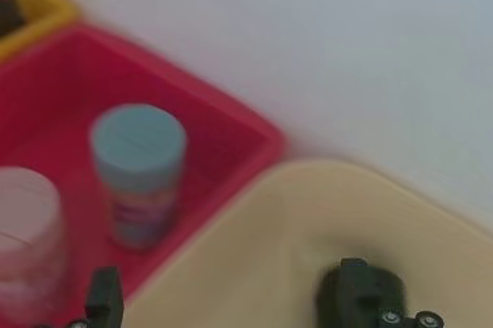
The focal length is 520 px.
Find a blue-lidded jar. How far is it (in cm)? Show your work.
Location: (138, 142)
Opposite edges: (96, 170), (177, 182)
Apparent span = √((177 − 96)² + (182 − 170)²) = 82 px
Physical span ≈ 4.3 cm
Distance = focal length × physical span / apparent span = 520 × 4.3 / 82 = 27.3 cm
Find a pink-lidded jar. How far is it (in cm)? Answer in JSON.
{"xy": [4, 221], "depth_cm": 23.2}
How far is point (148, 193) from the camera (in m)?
0.275
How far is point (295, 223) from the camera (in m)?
0.309
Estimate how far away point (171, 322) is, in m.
0.258
